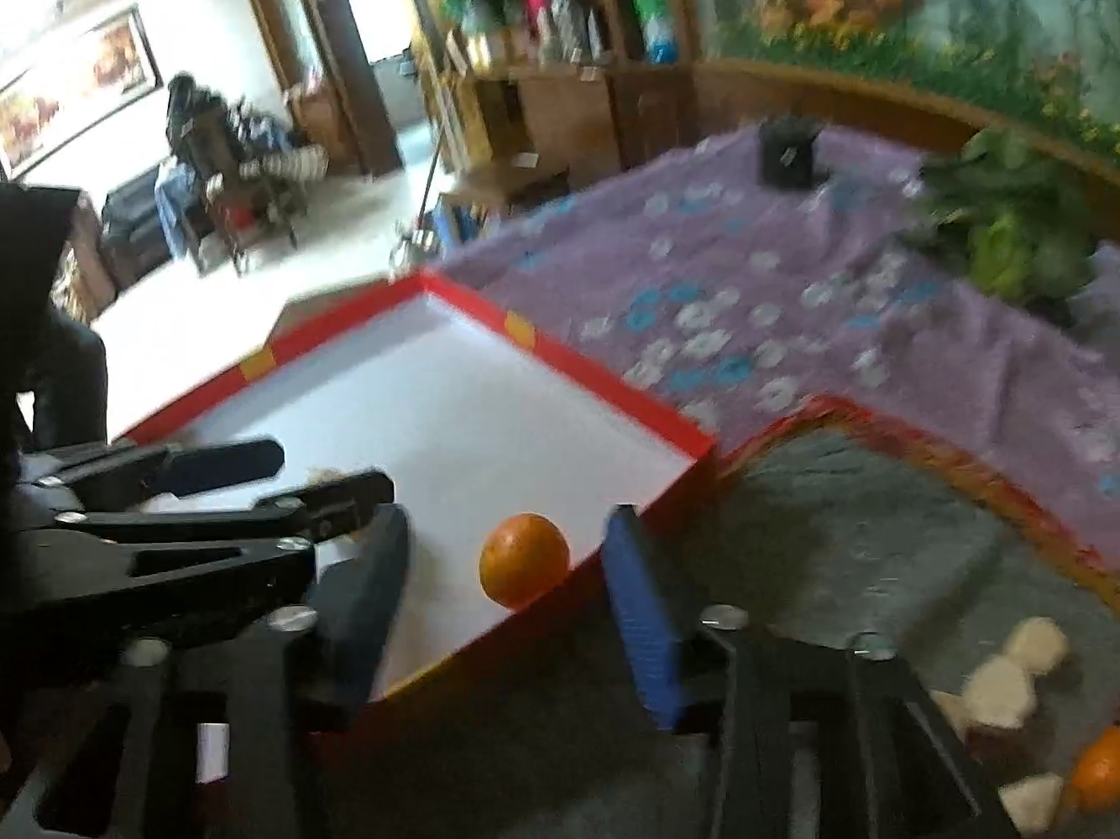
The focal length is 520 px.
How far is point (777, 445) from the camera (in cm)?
20.4
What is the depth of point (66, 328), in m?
0.393
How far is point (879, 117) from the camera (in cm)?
81.5
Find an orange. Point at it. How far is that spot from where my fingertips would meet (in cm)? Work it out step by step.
Where the fingertips would meet: pixel (504, 531), depth ≈ 12.9 cm
Orange: pixel (525, 554), depth ≈ 16.0 cm
Forward = object depth − fingertip depth = 16.0 − 12.9 = 3.1 cm
Right of the fingertips ≈ 0.7 cm
Down from the fingertips ≈ 1.7 cm
Total distance = √(forward² + right² + down²) = √(3.1² + 0.7² + 1.7²) = 3.6 cm
